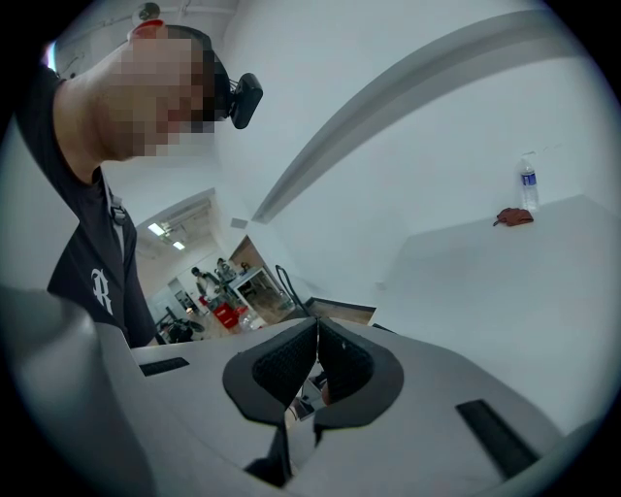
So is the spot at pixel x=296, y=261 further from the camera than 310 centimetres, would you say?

No

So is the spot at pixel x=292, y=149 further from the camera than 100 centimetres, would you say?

No

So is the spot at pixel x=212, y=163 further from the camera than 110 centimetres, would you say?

Yes

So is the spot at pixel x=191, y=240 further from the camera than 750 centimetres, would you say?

No

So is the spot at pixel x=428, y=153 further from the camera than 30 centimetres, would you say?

Yes

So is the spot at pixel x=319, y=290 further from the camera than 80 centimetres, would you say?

Yes

